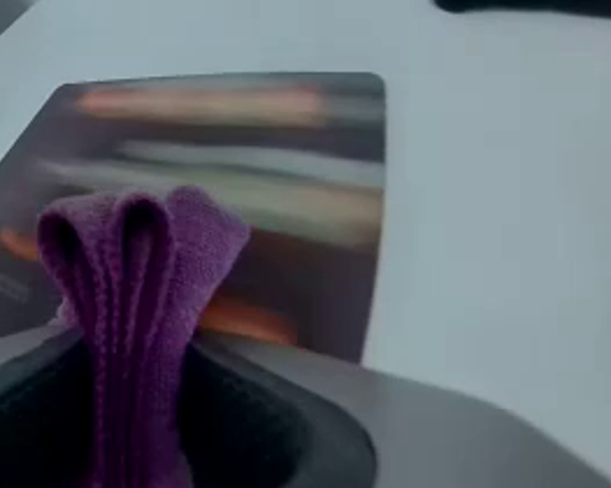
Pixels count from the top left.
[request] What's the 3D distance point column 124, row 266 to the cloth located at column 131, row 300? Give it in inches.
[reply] 0.4 inches
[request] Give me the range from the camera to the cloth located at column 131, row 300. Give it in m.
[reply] 0.084 meters
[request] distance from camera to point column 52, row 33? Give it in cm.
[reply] 27.6 centimeters
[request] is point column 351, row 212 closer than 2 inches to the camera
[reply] no
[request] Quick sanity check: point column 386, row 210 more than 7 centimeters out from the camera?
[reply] yes
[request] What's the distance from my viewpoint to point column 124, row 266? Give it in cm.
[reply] 8.4 centimeters
